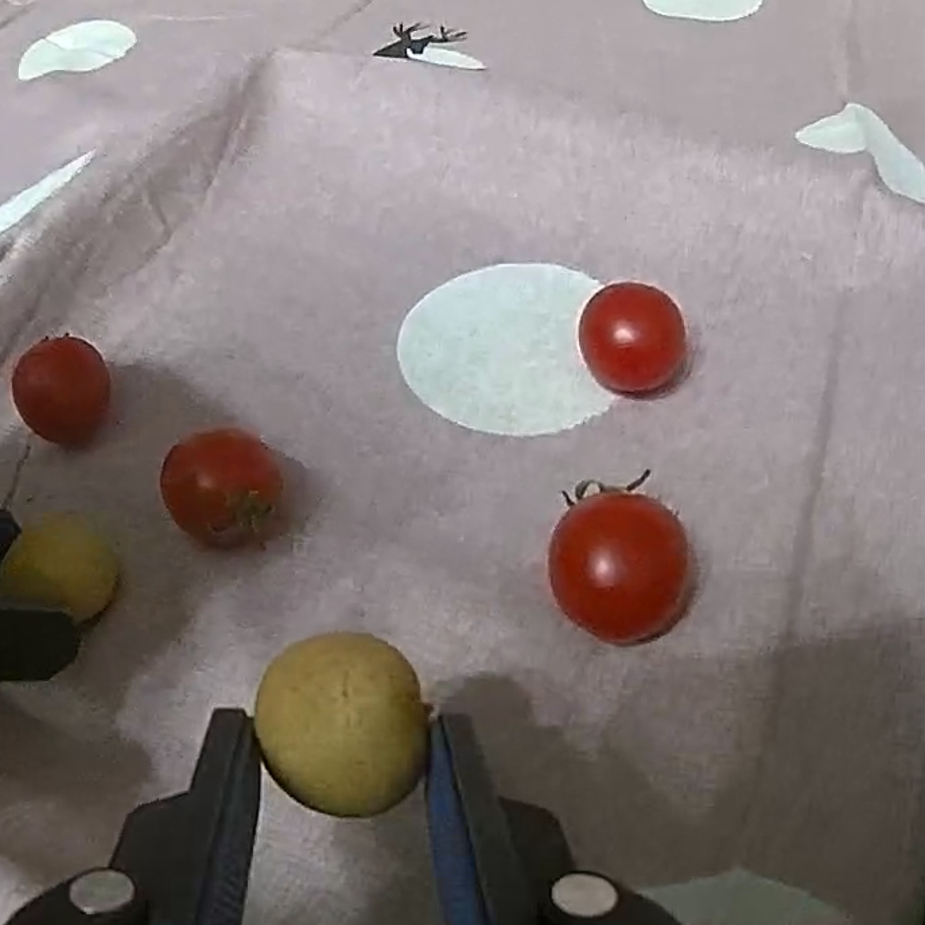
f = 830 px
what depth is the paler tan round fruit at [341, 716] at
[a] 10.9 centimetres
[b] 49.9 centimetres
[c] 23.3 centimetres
a
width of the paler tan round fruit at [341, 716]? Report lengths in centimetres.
2.4 centimetres
